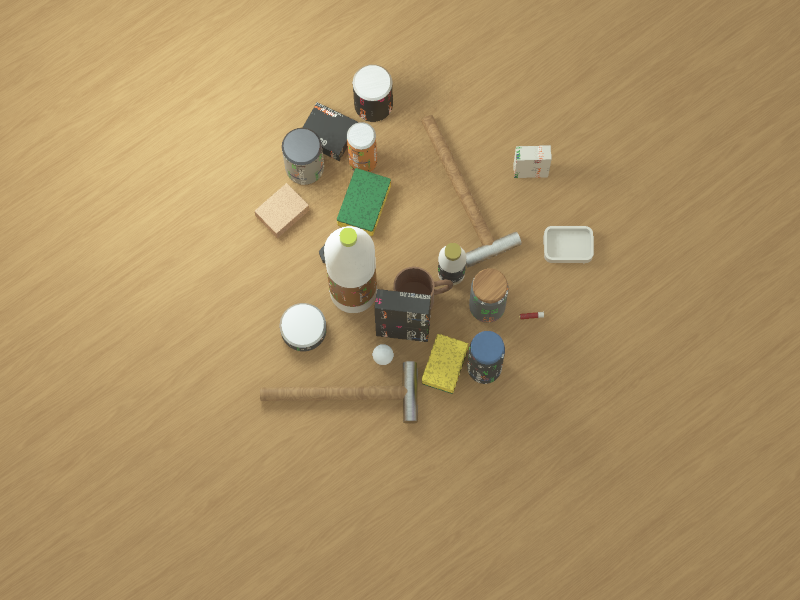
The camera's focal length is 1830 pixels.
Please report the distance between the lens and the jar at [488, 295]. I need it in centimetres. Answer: about 326 cm
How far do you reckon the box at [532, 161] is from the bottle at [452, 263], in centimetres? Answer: about 25 cm
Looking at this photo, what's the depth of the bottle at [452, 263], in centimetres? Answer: about 331 cm
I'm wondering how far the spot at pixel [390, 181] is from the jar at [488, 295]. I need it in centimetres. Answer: about 33 cm
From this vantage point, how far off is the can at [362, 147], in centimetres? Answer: about 335 cm
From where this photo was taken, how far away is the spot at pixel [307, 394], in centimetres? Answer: about 332 cm
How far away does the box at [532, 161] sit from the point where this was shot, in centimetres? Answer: about 339 cm
